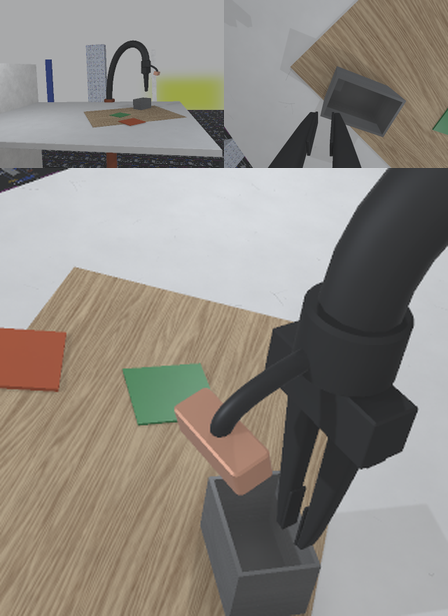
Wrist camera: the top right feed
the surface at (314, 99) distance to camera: 24.1cm
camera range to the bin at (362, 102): 23.6cm
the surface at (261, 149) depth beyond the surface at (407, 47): 7.8cm
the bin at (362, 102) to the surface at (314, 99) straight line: 9.6cm
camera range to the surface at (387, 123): 18.2cm
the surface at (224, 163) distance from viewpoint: 121.1cm
